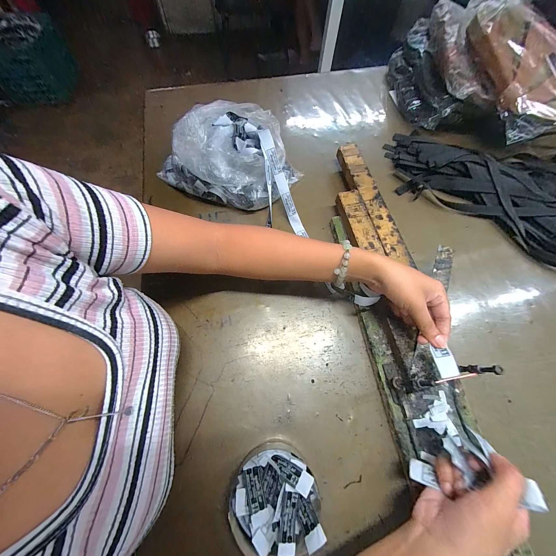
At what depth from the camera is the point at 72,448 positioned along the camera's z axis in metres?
0.162

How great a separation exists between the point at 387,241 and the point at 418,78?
0.452 m

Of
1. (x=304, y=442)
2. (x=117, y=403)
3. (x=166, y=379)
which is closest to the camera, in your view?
(x=117, y=403)

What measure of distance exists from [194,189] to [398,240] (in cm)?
37.4

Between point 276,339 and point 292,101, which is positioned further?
point 292,101

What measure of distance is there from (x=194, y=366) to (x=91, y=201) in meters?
0.246

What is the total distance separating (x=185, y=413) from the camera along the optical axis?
0.318 meters

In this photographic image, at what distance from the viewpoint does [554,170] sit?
48.8cm

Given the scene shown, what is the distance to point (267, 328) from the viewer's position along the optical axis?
0.362 metres

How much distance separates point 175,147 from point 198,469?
1.564 feet

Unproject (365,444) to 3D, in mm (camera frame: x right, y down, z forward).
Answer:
(115, 219, 308)

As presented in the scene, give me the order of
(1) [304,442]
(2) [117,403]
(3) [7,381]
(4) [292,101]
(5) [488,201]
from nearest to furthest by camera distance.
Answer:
(3) [7,381] → (2) [117,403] → (1) [304,442] → (5) [488,201] → (4) [292,101]

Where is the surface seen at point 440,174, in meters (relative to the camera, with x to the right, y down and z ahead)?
(0.325, -0.206, 0.466)

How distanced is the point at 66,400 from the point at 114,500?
0.284ft

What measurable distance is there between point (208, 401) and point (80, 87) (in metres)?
0.572

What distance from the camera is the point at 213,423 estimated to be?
0.312m

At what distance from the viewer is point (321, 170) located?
49.8 centimetres

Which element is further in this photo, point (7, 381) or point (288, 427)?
point (288, 427)

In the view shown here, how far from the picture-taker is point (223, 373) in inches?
13.24

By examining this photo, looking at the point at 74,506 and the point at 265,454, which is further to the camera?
the point at 265,454

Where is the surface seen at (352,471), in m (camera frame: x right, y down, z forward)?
(0.094, 0.246, 0.296)

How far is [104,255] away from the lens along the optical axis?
0.205m

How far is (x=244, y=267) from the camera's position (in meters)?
0.312
